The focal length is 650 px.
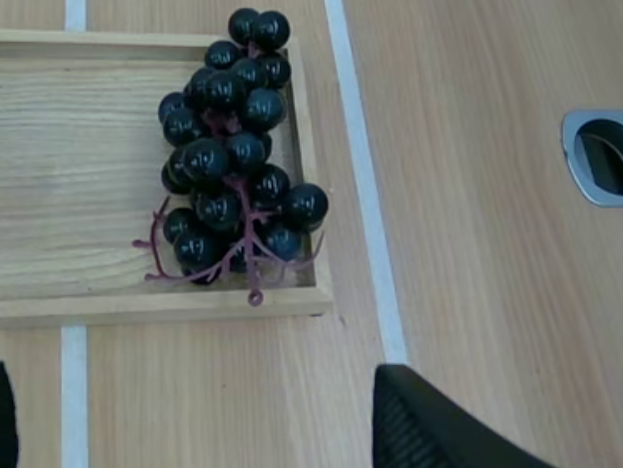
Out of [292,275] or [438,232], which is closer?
[292,275]

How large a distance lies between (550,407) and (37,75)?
336mm

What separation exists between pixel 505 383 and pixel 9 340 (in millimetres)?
259

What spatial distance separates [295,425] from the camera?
32.7cm

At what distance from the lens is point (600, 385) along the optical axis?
374 millimetres

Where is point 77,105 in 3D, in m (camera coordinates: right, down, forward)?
(-0.130, -0.071, 0.349)

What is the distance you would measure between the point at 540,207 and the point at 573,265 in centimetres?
4.0

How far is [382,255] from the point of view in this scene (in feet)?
1.21

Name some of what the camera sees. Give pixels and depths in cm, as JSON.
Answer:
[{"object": "wooden tray", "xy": [47, 298], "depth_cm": 30.0}]

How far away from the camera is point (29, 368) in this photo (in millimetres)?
307

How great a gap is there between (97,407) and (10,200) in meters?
0.11

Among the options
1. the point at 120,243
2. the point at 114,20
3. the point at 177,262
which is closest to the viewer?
the point at 177,262

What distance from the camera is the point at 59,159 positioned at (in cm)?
33.7

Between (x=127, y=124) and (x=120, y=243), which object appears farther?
(x=127, y=124)

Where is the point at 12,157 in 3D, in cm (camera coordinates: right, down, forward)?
(-15.8, -4.1, 33.1)

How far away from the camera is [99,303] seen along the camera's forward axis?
0.30 metres

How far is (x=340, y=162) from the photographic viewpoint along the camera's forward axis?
0.38m

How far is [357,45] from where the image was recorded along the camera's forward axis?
16.38 inches
